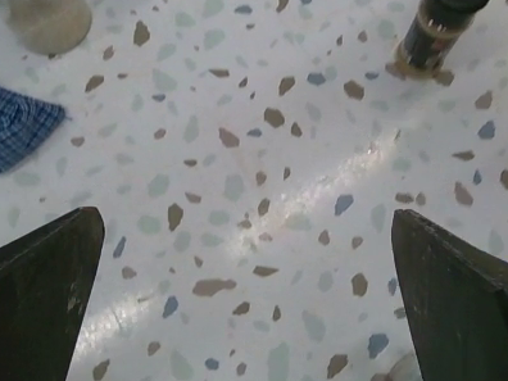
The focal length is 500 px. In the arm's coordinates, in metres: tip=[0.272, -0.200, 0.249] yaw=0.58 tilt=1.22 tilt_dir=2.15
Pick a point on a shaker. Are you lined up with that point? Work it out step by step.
Shaker: at (441, 17)
Where the gripper would land if it went straight down: (261, 287)
Error right in the picture ≈ 0.123 m
Error up in the picture ≈ 0.167 m
Picture right, in the arm's axes = (cos(yaw), sin(yaw)) = (cos(0.58), sin(0.58)) = (0.836, 0.548)
Picture up, in the arm's axes = (-sin(yaw), cos(yaw)) = (-0.548, 0.836)
Move = error right × picture right + error up × picture up = 0.123 × (0.836, 0.548) + 0.167 × (-0.548, 0.836) = (0.011, 0.207) m
Goal = tip + move = (0.272, -0.200) + (0.011, 0.207) = (0.283, 0.007) m
Length of the move = √(0.011² + 0.207²) = 0.207 m
Lined up (within 0.02 m)? 0.207 ≥ 0.02, so no
